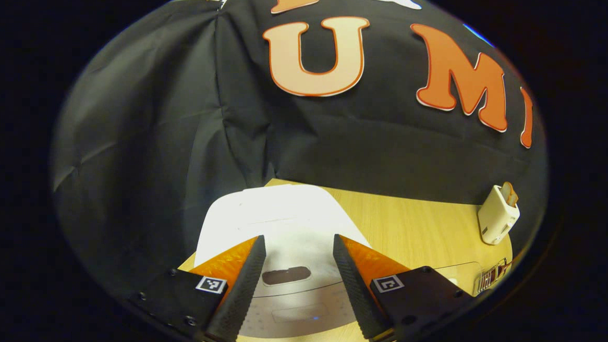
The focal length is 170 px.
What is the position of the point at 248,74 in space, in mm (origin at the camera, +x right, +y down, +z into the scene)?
(-140, -288, 351)

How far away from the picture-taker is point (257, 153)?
1.462 ft

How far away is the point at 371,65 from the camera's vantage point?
0.199 metres

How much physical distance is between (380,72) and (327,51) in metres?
0.101

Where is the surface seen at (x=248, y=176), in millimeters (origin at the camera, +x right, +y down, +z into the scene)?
(-166, 19, 479)

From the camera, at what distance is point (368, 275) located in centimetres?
7.8

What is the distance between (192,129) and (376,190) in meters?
0.485

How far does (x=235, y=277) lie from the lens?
3.01 inches

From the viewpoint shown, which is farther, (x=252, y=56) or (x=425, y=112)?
(x=252, y=56)

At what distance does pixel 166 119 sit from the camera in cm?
29.9

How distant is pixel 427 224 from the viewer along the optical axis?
0.936 feet

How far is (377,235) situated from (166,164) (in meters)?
0.536

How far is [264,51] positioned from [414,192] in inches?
18.91

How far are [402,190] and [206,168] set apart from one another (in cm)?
49.7

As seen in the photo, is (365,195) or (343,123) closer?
(343,123)

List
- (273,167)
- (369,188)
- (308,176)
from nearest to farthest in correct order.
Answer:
1. (369,188)
2. (308,176)
3. (273,167)

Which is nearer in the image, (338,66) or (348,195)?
(338,66)

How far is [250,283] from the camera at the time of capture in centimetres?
8.6

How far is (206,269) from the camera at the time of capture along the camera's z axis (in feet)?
0.259

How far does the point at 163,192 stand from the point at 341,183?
453 millimetres

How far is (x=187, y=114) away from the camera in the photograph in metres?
0.346

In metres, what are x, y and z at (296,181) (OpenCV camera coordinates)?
(-0.018, 0.031, 0.420)

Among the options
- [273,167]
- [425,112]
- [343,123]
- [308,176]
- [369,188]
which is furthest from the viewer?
[273,167]
